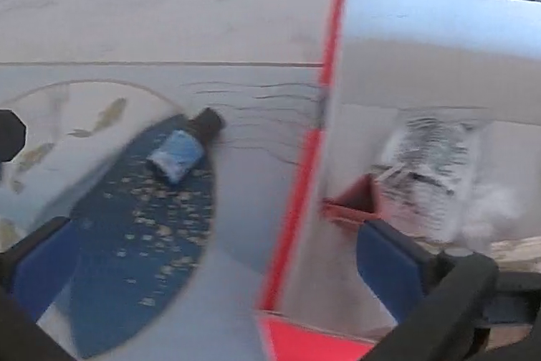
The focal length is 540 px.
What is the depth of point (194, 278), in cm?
31.9
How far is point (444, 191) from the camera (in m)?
0.299
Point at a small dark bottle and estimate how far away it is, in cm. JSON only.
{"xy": [185, 147], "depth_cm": 36.1}
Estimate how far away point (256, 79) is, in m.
0.425
